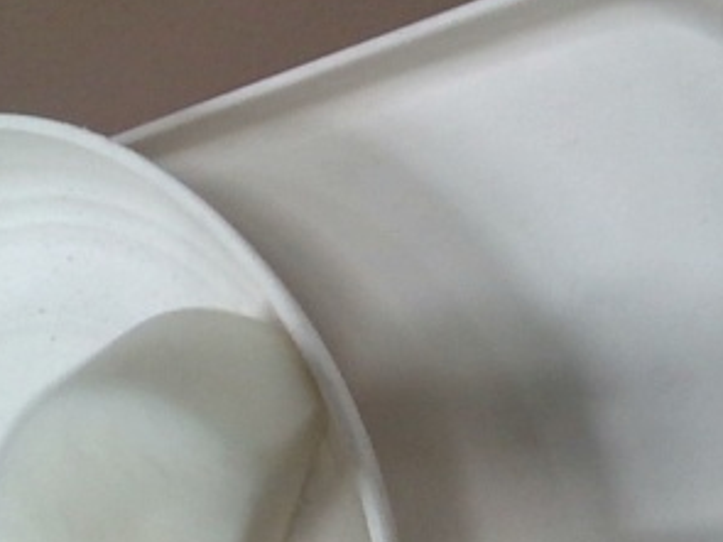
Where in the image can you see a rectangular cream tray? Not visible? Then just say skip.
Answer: column 655, row 329
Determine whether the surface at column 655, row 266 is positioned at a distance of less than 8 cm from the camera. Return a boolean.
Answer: false
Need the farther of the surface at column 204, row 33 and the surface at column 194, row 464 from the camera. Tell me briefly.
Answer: The surface at column 204, row 33 sits farther back.
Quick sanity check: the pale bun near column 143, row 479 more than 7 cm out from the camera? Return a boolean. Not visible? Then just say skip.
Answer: true
